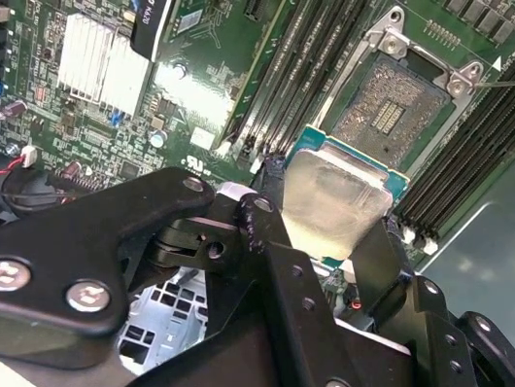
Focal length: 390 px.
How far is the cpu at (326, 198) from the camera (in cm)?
15.3
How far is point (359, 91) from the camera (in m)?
0.23
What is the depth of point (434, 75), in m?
0.22
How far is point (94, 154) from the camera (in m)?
0.25
